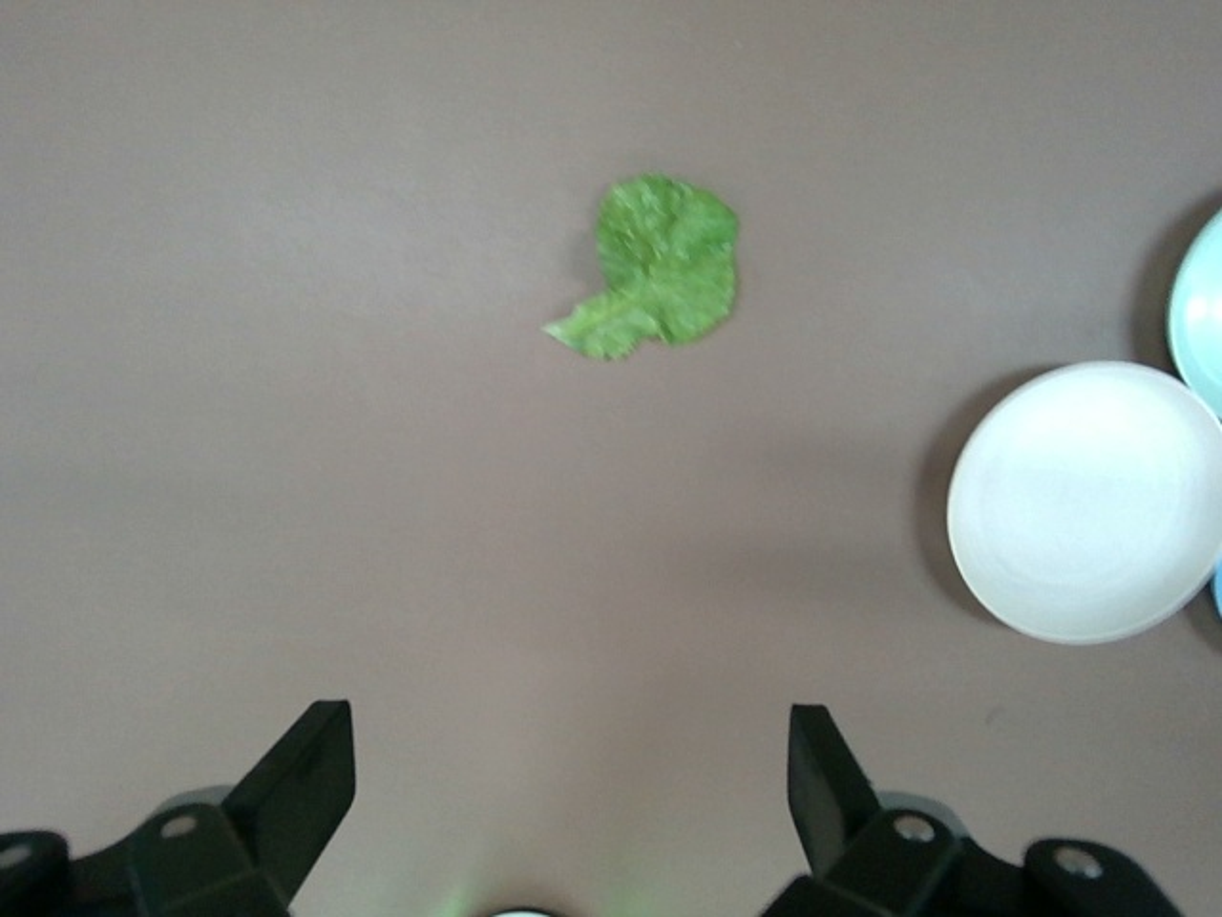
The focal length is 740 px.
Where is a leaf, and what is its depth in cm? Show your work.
Position in the image: (669, 234)
Edges: (620, 358), (697, 189)
Apparent size = √((697 − 620)² + (358 − 189)²) = 186 px
Actual size ≈ 14.2 cm
Distance = focal length × actual size ÷ apparent size = 740 × 14.2 ÷ 186 = 56.5 cm
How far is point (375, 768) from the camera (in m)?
0.654
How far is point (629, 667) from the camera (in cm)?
63.4
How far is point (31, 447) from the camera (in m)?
0.617
